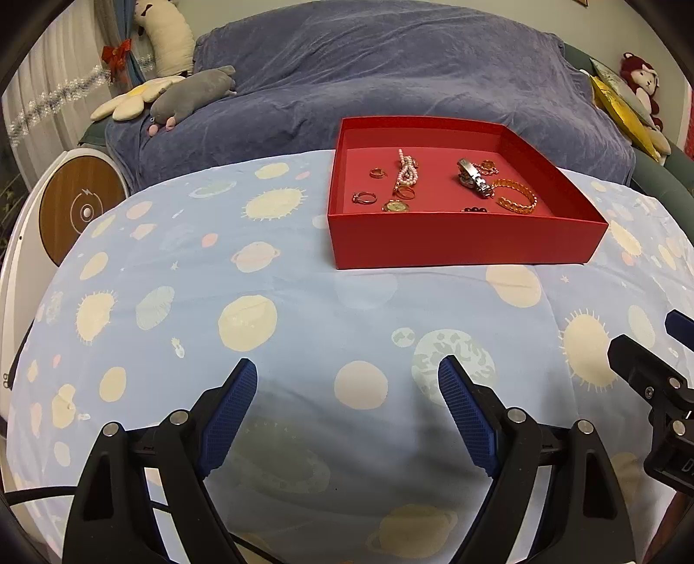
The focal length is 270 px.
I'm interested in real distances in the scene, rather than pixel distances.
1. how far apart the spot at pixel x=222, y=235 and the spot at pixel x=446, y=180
about 0.248 meters
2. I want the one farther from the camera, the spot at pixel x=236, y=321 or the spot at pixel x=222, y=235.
the spot at pixel x=222, y=235
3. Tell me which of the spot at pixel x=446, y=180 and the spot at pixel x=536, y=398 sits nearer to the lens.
the spot at pixel x=536, y=398
